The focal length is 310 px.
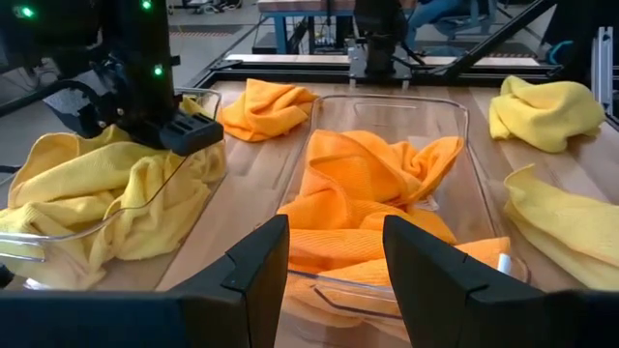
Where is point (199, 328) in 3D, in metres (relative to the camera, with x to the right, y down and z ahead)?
(-0.014, 0.019, 0.040)

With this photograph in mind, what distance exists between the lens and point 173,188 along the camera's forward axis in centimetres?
32.3

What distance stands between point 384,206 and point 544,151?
344mm

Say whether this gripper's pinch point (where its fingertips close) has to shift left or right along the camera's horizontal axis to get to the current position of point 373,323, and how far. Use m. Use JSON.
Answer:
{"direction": "right", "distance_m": 0.036}

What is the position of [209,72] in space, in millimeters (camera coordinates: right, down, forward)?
(-238, -243, 725)

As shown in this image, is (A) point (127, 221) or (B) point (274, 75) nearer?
(A) point (127, 221)

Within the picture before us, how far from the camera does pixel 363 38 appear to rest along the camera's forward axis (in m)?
0.618

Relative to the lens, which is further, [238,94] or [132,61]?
[238,94]

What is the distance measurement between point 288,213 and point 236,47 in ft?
11.733

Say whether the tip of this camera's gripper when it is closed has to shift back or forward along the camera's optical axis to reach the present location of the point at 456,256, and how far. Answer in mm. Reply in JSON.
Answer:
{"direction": "back", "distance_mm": 36}

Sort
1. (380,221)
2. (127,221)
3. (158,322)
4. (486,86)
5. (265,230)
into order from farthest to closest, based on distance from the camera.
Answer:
(486,86) → (127,221) → (380,221) → (265,230) → (158,322)

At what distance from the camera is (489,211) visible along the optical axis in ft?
1.193

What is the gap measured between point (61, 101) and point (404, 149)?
33.6cm

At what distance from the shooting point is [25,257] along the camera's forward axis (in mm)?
254

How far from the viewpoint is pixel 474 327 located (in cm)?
5.7

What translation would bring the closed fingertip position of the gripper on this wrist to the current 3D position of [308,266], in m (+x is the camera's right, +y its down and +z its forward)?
(-0.013, 0.044, 0.112)

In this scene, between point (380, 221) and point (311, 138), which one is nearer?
point (380, 221)

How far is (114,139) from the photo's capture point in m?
0.298

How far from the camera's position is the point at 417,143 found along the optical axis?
482 mm

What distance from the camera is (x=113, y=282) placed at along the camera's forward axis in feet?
1.011

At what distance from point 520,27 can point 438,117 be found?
231mm

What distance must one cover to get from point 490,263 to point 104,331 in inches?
7.09

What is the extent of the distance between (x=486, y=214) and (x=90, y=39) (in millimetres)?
422

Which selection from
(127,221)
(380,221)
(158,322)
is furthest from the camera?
(127,221)

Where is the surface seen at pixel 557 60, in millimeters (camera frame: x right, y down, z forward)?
(503, -238, 634)

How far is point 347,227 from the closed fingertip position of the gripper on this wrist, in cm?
13.1

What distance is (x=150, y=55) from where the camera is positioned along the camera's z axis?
268 mm
